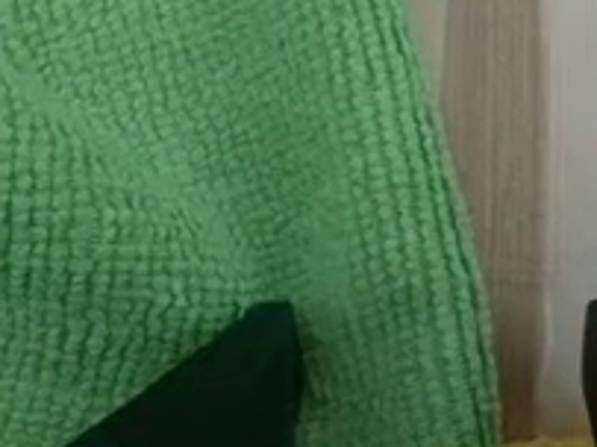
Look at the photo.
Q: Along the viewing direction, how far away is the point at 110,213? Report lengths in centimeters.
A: 10.8cm
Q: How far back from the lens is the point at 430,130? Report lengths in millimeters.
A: 107mm
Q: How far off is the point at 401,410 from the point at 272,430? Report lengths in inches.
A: 0.8in
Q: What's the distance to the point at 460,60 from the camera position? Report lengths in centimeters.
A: 11.8cm
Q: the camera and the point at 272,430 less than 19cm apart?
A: yes
